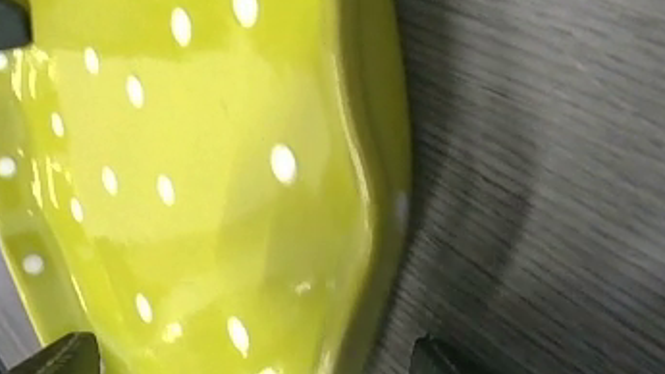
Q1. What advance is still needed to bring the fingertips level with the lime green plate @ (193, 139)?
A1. 6.4 cm

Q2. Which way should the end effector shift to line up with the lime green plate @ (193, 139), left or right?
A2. Left

